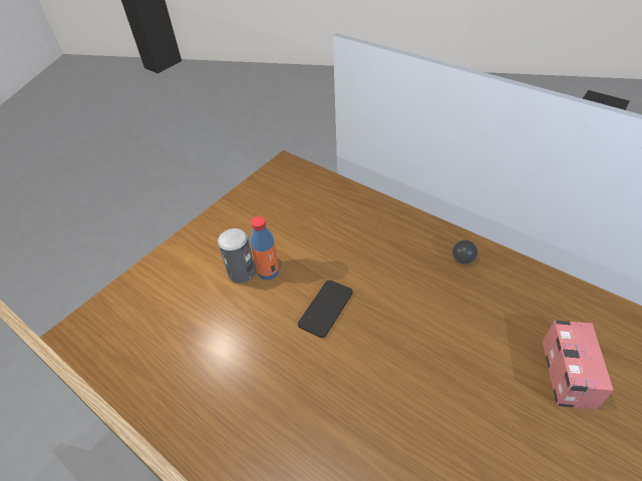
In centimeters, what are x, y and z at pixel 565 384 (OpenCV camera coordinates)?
(42.9, 25.3, 82.0)

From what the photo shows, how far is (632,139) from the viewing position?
1074mm

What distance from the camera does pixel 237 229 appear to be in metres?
1.035

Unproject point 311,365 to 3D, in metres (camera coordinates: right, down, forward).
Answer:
(-0.019, 0.250, 0.935)

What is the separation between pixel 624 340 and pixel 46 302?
91.14 inches

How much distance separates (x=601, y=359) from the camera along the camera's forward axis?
0.827 meters

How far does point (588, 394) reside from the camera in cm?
80.8

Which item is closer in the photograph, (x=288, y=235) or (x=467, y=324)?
(x=467, y=324)

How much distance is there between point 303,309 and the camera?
102.9cm

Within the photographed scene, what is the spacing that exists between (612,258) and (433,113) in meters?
0.639

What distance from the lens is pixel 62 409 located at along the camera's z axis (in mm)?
1855

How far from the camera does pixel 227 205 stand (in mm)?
1275

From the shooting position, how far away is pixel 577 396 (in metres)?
0.818

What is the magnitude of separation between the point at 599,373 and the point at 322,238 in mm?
644

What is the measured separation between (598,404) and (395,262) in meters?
0.484

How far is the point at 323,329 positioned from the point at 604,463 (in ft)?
1.783

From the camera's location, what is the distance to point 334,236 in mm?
1174

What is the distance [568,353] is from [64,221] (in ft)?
8.532

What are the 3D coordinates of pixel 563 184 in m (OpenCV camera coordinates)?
(0.648, -0.149, 1.249)

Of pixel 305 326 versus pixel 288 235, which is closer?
pixel 305 326
